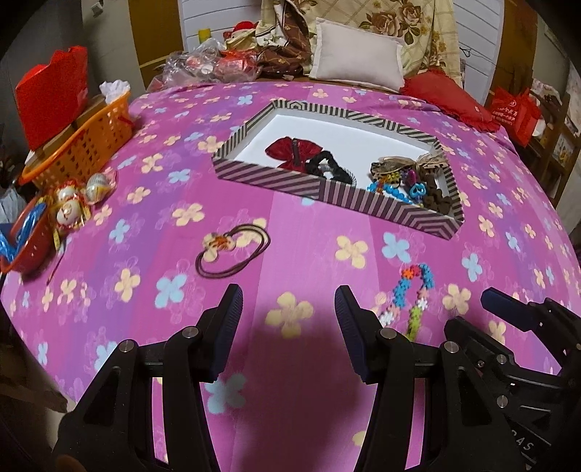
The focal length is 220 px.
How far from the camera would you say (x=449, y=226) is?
214 mm

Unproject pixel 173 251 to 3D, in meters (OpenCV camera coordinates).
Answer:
(-0.127, 0.015, 0.227)

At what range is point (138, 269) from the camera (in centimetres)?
21.3

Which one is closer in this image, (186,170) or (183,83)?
(186,170)

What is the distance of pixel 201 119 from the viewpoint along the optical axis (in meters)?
0.430

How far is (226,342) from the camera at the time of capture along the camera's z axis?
0.085m

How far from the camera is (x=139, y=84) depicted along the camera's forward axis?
0.929 metres

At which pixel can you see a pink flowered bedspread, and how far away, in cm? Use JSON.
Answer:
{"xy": [298, 232], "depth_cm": 24.1}

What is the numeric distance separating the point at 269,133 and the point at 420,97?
65.0 centimetres

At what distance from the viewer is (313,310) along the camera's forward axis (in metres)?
0.190

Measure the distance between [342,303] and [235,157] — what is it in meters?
0.283

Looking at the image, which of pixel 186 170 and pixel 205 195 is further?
pixel 186 170

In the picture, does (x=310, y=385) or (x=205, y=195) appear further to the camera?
(x=205, y=195)

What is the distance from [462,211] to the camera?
0.209 metres

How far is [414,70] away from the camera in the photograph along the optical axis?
704mm

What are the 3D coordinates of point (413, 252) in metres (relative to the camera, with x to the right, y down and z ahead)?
(0.141, 0.016, 0.223)

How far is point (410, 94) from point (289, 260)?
0.847 m

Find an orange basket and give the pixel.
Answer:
(84, 145)

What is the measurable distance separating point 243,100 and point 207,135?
0.589ft

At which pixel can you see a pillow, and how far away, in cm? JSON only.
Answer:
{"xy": [358, 60], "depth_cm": 66.2}
